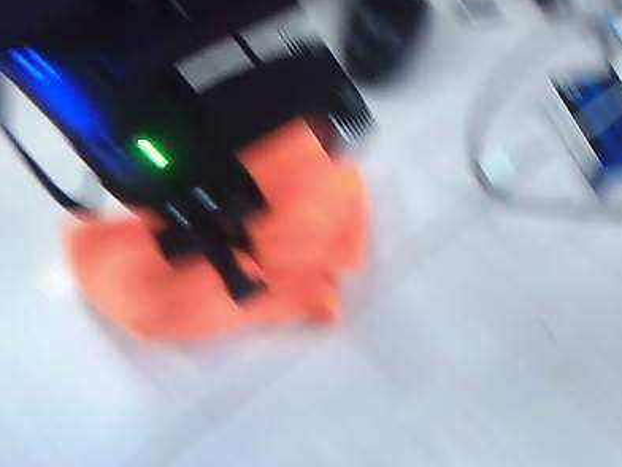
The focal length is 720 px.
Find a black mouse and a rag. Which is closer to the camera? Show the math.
Black mouse: at (383, 29), depth ≈ 51.9 cm
Rag: at (310, 221), depth ≈ 39.9 cm
Comparison: 39.9 < 51.9
Closer: rag
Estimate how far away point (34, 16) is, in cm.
21.8
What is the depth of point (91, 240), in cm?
40.0
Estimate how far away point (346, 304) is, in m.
0.449
